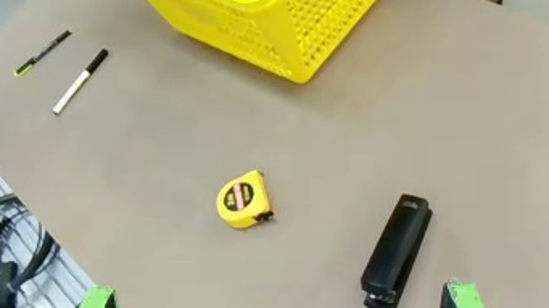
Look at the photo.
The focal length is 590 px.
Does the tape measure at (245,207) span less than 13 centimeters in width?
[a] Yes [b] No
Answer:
a
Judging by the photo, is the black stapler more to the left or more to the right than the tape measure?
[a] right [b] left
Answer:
a
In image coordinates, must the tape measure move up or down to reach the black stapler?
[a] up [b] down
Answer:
b
